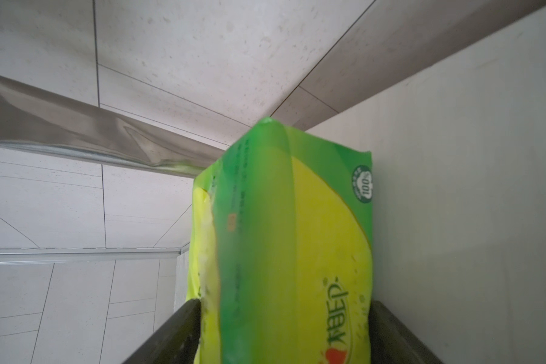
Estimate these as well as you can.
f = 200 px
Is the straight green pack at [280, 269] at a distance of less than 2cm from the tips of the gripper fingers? no
